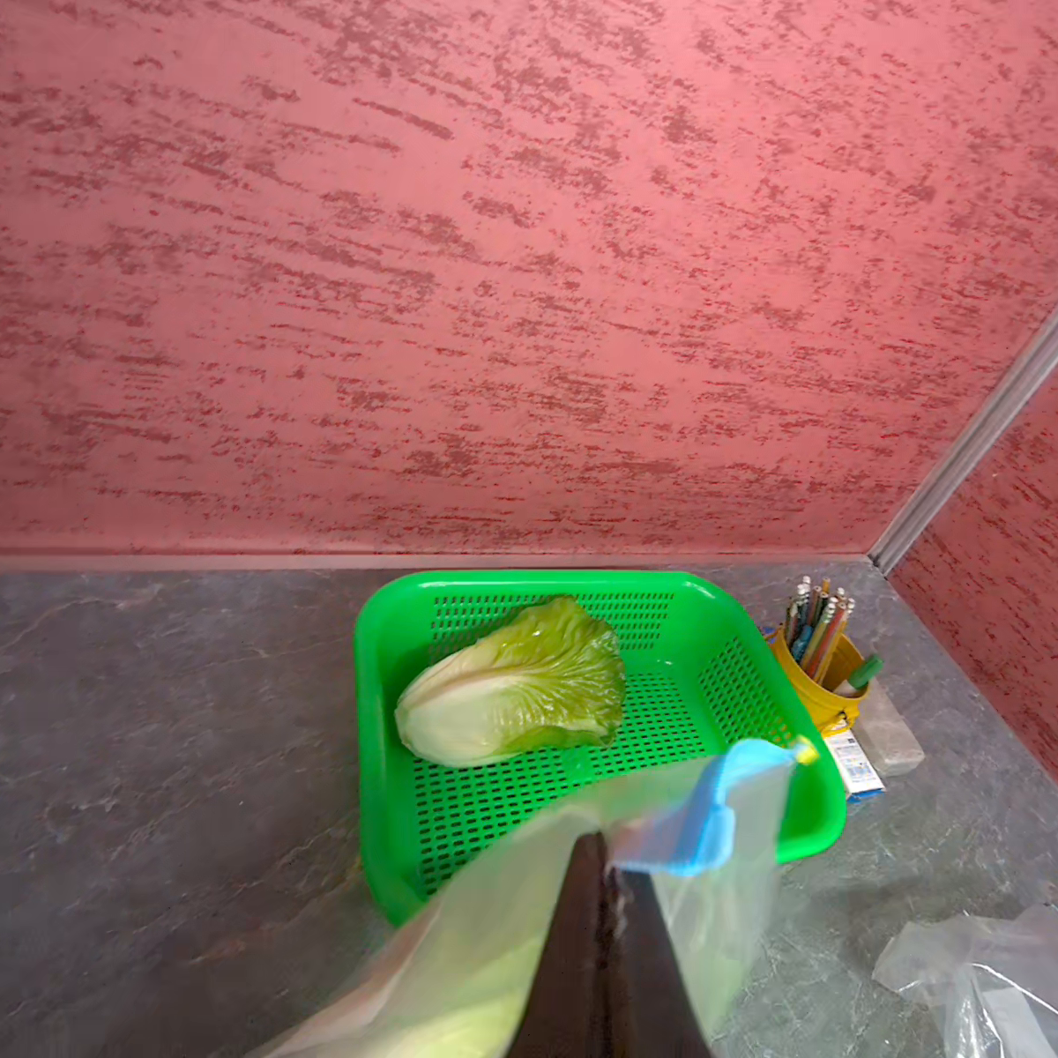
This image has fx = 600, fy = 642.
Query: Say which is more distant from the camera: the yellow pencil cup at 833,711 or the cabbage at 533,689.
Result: yellow pencil cup
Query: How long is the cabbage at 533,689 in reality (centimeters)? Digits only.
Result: 17.5
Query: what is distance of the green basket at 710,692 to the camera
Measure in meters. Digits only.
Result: 0.616
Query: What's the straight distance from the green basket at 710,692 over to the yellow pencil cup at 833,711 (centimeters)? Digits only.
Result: 12.2
